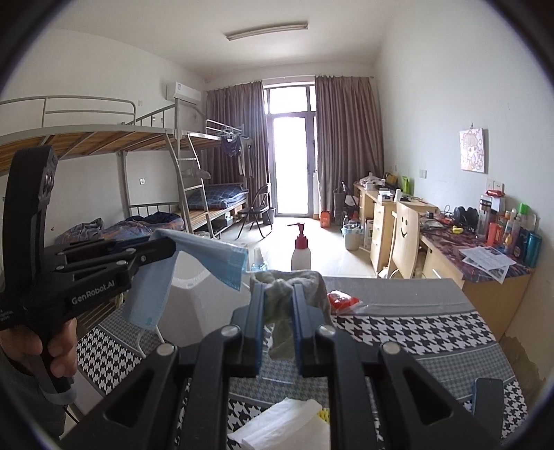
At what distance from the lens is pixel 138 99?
2029 mm

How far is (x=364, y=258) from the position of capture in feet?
7.595

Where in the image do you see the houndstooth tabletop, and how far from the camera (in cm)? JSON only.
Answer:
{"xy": [398, 327], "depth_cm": 36.0}

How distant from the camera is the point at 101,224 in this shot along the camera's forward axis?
5.181 feet

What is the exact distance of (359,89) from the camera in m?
2.926

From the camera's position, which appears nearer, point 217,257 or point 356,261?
point 217,257

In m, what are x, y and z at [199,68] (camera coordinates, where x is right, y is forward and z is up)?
(-1.440, 2.833, 3.128)

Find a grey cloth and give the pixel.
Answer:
(287,282)

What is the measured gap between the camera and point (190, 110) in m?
3.241

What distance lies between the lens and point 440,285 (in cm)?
46.5

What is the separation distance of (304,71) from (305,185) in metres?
2.246

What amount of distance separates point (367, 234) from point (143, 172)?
10.158ft

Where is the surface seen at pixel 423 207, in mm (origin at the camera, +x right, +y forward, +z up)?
(1296, 1542, 252)

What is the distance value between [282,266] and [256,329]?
2.180 metres

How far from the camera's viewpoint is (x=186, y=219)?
186.2cm

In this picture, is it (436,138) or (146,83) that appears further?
(146,83)

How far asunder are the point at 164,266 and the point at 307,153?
12.734 ft

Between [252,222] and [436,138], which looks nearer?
[436,138]

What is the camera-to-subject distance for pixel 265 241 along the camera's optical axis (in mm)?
2937
